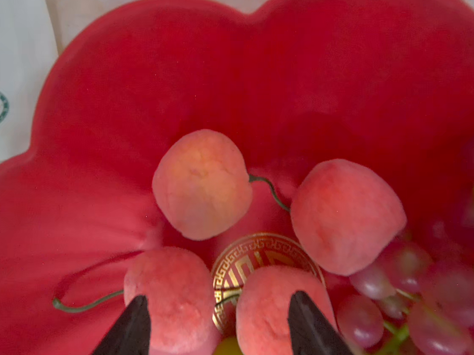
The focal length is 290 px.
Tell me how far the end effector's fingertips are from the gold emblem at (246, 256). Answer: approx. 2.0 in
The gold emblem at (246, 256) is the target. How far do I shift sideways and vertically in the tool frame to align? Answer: 0.6 in right and 0.9 in down
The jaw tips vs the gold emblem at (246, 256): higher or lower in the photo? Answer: lower
